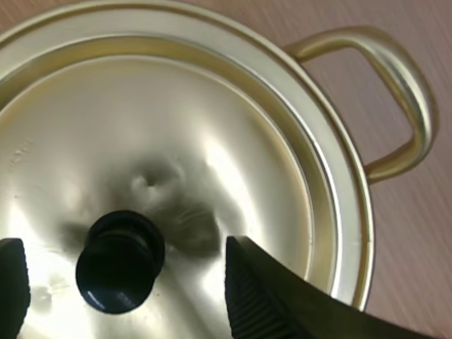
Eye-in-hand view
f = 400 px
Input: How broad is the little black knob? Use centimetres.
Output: 2.3
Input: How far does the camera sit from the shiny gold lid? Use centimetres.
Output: 14.3
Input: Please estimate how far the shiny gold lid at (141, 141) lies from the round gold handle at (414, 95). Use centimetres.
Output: 8.6
